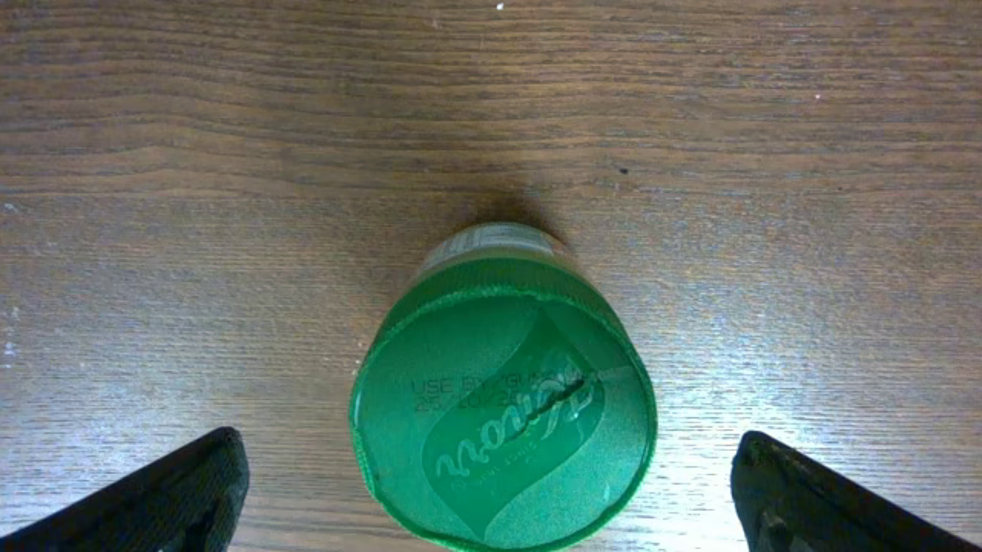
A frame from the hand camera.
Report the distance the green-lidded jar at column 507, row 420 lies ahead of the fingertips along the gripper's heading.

Close to 0.5 inches.

